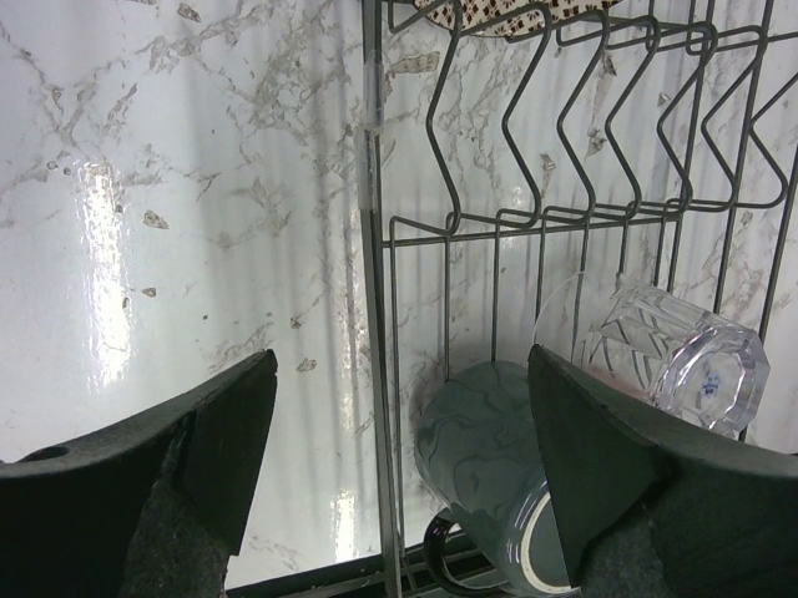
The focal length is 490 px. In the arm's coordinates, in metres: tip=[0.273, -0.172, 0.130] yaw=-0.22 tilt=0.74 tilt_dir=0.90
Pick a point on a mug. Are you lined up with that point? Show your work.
Mug: at (478, 455)
Going straight down, the gripper lands at: (320, 288)
Gap right in the picture ≈ 0.058 m
Gap up in the picture ≈ -0.073 m
Picture right, in the arm's axes = (cos(yaw), sin(yaw)) = (cos(-0.22), sin(-0.22)) = (0.976, -0.218)
Picture up, in the arm's axes = (-sin(yaw), cos(yaw)) = (0.218, 0.976)
Move = gap right × picture right + gap up × picture up = 0.058 × (0.976, -0.218) + (-0.073) × (0.218, 0.976) = (0.041, -0.084) m
New position = tip + move = (0.273, -0.172) + (0.041, -0.084) = (0.314, -0.256) m
Distance to move = √(0.041² + (-0.084)²) = 0.093 m
Lined up (within 0.02 m)? 0.093 ≥ 0.02, so no
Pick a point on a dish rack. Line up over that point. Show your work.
Dish rack: at (721, 52)
Going straight down, the gripper lands at: (320, 288)
Gap right in the picture ≈ 0.265 m
Gap up in the picture ≈ 0.137 m
Picture right, in the arm's axes = (cos(yaw), sin(yaw)) = (cos(-0.22), sin(-0.22)) = (0.976, -0.218)
Picture up, in the arm's axes = (-sin(yaw), cos(yaw)) = (0.218, 0.976)
Move = gap right × picture right + gap up × picture up = 0.265 × (0.976, -0.218) + 0.137 × (0.218, 0.976) = (0.289, 0.076) m
New position = tip + move = (0.273, -0.172) + (0.289, 0.076) = (0.562, -0.096) m
Distance to move = √(0.289² + 0.076²) = 0.299 m
Lined up to begin with (within 0.02 m)? 0.299 ≥ 0.02, so no
